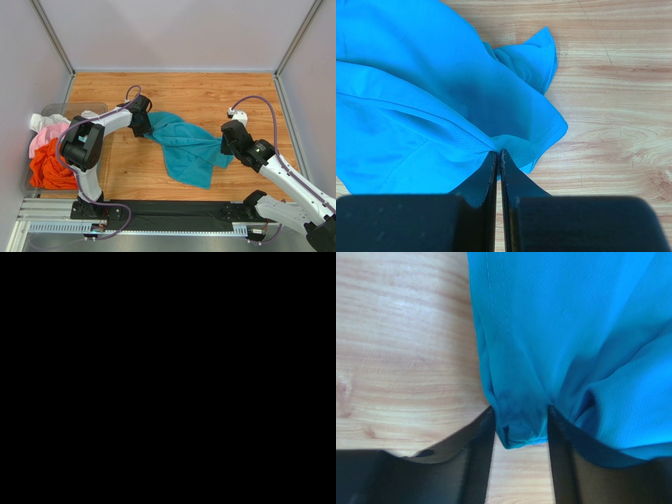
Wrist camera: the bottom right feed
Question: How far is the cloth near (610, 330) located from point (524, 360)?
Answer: ~53mm

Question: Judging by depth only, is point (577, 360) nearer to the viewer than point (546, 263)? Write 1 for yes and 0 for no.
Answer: 0

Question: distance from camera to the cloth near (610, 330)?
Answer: ~127mm

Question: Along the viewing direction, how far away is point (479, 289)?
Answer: ~110mm

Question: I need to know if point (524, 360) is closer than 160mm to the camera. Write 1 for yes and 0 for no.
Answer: 1

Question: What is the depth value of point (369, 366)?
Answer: ~127mm

